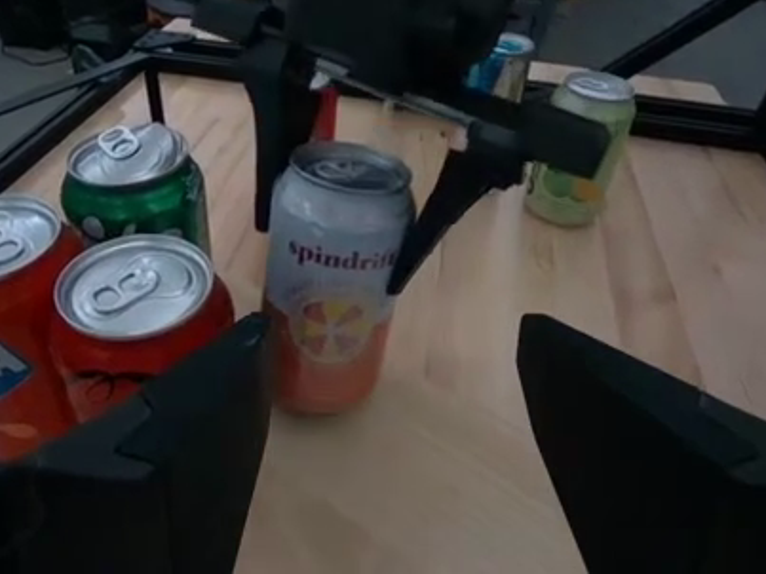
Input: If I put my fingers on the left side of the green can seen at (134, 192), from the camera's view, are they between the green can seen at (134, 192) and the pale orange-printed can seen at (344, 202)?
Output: no
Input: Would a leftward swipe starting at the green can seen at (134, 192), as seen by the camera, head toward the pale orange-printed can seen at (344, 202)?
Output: no
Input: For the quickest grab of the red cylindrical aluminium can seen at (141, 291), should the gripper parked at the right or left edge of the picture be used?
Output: left
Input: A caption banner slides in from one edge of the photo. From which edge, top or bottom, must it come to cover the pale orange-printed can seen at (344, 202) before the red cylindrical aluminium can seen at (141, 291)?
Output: top
